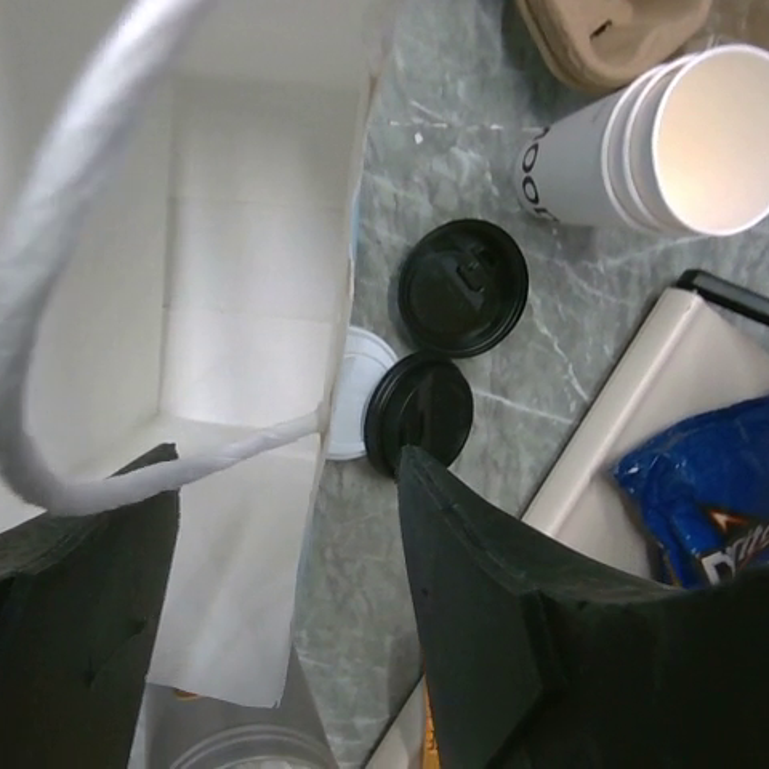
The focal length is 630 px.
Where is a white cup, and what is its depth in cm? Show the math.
Location: (716, 127)
Endpoints: (714, 48), (714, 234)
Apparent size = 234 − 48 = 186 px
Real size ≈ 8.5 cm
Distance = focal length × real size ÷ apparent size = 630 × 8.5 ÷ 186 = 28.8 cm
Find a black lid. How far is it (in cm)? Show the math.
Location: (463, 281)
Endpoints: (463, 220), (463, 356)
Apparent size = 356 − 220 = 136 px
Real size ≈ 9.1 cm
Distance = focal length × real size ÷ apparent size = 630 × 9.1 ÷ 136 = 42.2 cm
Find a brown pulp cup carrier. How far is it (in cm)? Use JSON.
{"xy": [598, 44], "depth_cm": 39.4}
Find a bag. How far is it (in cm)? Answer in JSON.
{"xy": [189, 327], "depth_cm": 39.9}
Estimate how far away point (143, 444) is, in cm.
38.1
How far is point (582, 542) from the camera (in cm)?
47.1
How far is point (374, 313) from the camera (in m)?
0.428
